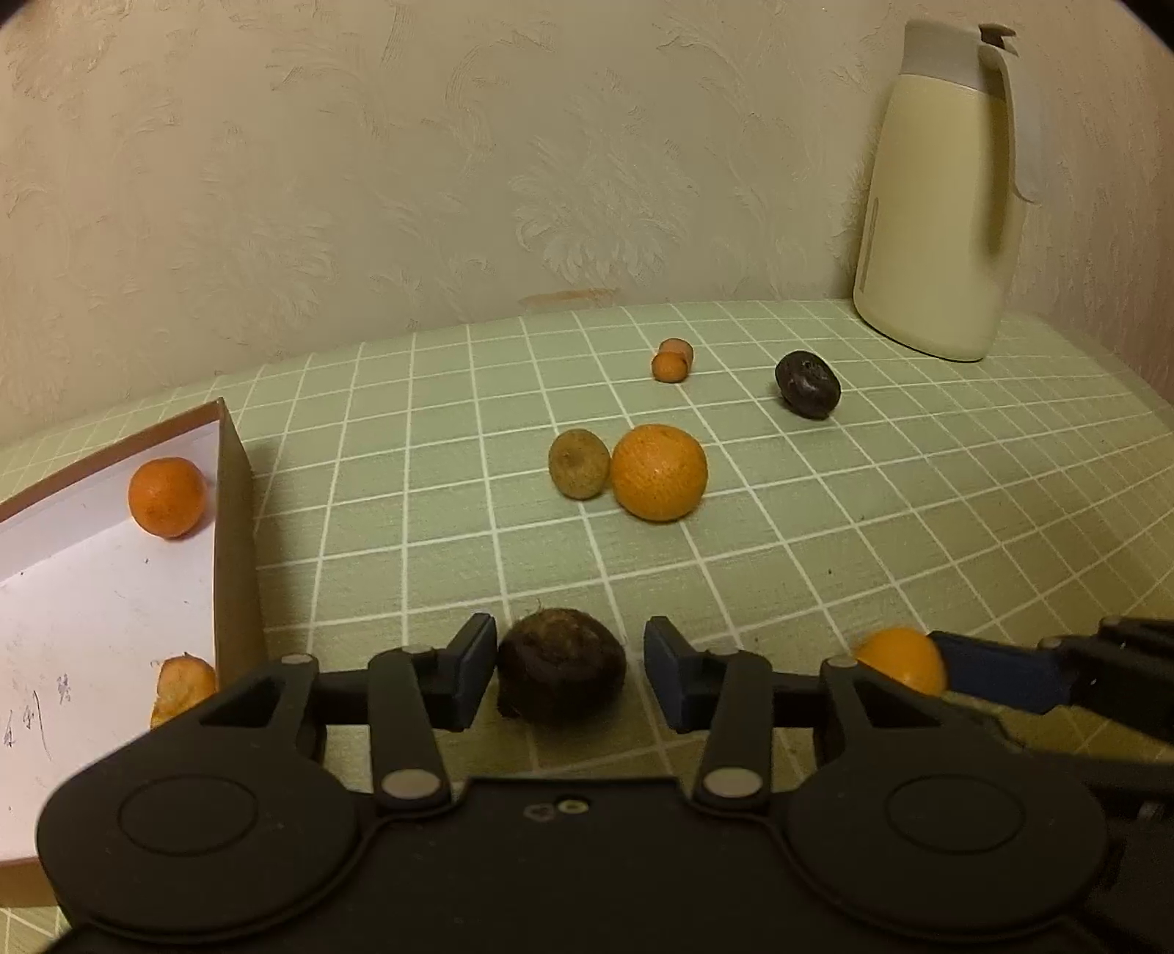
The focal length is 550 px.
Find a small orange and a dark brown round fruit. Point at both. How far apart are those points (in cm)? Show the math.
Small orange: at (165, 494), depth: about 19.9 cm
Dark brown round fruit: at (560, 664), depth: about 15.1 cm
Gap across the image: about 19.0 cm
Depth gap = 19.9 - 15.1 = 4.8 cm
Distance = sqrt(gap across the image^2 + depth gap^2) = sqrt(19.0^2 + 4.8^2) = 19.6 cm
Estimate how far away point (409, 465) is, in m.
0.257
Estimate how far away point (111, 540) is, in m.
0.214
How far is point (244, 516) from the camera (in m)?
0.212
